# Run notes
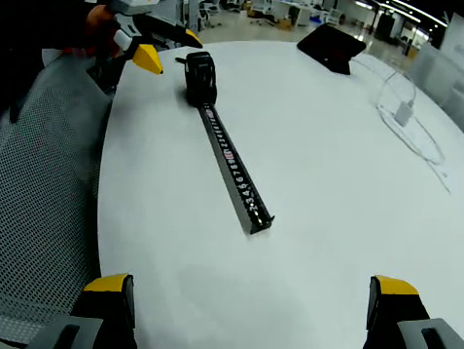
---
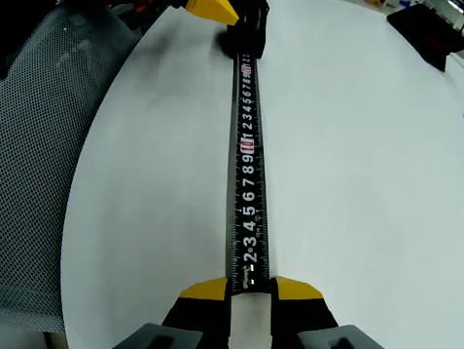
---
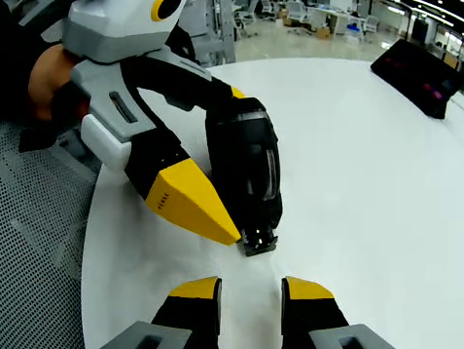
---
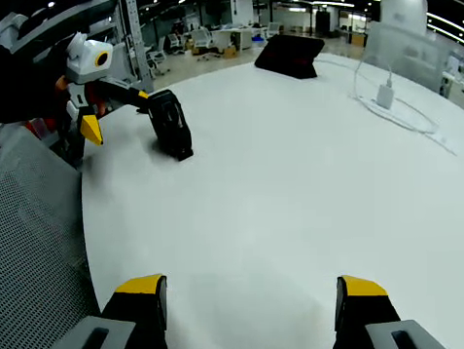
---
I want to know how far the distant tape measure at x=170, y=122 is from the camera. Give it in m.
Approx. 0.28 m

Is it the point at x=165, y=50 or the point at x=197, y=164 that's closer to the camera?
The point at x=197, y=164

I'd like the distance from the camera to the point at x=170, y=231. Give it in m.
Approx. 0.20 m

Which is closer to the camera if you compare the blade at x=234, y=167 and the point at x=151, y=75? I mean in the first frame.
The blade at x=234, y=167

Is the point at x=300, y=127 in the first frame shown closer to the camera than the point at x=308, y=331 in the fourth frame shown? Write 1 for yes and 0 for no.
0

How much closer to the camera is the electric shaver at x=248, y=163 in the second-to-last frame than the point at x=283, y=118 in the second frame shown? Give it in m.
0.05 m

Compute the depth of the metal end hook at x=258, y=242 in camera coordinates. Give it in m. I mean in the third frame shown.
Approx. 0.15 m

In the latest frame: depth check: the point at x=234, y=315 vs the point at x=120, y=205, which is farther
The point at x=120, y=205

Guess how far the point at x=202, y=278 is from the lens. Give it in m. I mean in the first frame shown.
Approx. 0.18 m

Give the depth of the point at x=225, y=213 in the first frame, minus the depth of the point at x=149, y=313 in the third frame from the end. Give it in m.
0.10 m

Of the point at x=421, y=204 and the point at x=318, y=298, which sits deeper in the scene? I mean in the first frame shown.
The point at x=421, y=204

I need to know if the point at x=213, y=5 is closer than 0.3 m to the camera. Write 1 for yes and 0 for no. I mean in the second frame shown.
1

